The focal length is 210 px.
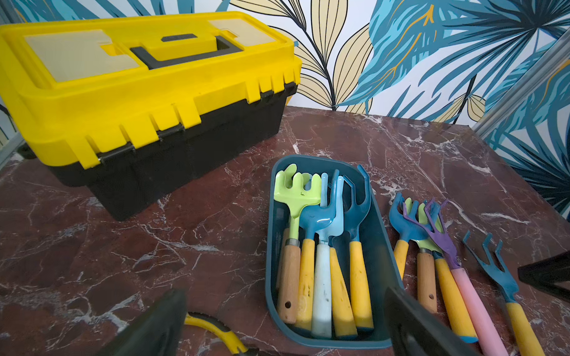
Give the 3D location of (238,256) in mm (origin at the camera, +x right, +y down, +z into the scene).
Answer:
(-66, 105, 297)

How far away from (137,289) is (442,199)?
56.7 centimetres

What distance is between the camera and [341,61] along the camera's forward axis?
1.674 feet

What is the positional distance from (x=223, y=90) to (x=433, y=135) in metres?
0.633

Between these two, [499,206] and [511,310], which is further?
[499,206]

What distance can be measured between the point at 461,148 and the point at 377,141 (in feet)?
0.947

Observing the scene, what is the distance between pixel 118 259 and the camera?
26.4 cm

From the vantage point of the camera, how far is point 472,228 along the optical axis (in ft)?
1.400

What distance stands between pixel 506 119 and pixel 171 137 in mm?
939

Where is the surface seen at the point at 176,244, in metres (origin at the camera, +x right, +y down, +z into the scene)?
(-0.150, 0.087, 0.290)

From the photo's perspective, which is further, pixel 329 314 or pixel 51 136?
pixel 329 314

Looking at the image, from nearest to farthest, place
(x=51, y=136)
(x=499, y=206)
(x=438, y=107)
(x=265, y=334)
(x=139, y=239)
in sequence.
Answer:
(x=51, y=136), (x=265, y=334), (x=139, y=239), (x=499, y=206), (x=438, y=107)

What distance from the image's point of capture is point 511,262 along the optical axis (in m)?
0.393

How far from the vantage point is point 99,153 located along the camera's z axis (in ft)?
0.638

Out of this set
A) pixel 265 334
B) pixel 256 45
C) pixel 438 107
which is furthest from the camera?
pixel 438 107

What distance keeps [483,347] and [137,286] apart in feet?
1.474

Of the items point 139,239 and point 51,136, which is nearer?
point 51,136

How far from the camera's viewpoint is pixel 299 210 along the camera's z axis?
1.030 feet

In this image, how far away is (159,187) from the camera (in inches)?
12.10

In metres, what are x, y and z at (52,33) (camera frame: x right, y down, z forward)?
(-0.250, -0.145, 0.224)

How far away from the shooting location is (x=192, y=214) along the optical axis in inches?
12.66

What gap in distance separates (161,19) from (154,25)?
19 millimetres

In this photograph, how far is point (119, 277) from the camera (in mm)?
254
